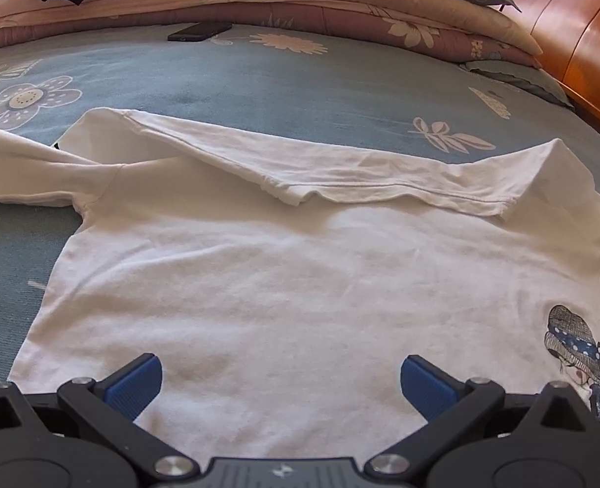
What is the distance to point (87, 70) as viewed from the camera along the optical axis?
0.436 metres

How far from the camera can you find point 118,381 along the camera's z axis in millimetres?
99

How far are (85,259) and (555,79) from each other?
1374 millimetres

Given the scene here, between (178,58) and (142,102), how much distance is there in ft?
0.600

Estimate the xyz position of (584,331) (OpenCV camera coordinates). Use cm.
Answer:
(21.6, 6.0, 20.9)

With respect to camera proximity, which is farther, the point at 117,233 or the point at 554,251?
the point at 554,251

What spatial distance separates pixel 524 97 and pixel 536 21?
0.656 m

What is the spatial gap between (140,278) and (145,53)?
1.611 feet

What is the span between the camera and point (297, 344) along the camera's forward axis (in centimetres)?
17.4

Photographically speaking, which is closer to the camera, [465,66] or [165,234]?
[165,234]

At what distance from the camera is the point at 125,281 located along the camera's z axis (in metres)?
0.179

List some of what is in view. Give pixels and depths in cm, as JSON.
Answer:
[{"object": "blue-grey floral bedspread", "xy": [286, 80], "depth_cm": 45.9}, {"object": "dark phone-like slab", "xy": [199, 30], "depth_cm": 63.9}]

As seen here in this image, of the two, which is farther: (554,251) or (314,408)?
(554,251)

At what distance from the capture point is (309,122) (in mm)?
372

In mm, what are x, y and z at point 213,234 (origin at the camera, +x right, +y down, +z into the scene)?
(-52, -6, 217)

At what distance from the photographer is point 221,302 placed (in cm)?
18.4

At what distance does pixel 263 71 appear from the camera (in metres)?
0.474

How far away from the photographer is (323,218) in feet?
0.819
